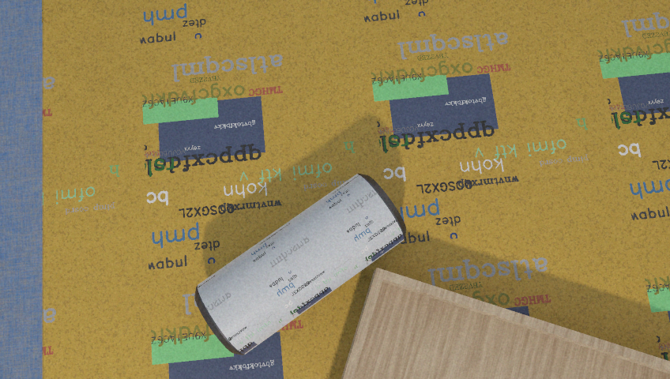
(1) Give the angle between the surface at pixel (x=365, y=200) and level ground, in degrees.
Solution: 12
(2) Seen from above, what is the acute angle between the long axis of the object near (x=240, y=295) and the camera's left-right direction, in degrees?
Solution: 35
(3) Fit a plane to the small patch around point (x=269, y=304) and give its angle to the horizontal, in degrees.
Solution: 27
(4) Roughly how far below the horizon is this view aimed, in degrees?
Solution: 78
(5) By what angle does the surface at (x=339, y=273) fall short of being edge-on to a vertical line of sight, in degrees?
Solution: 37
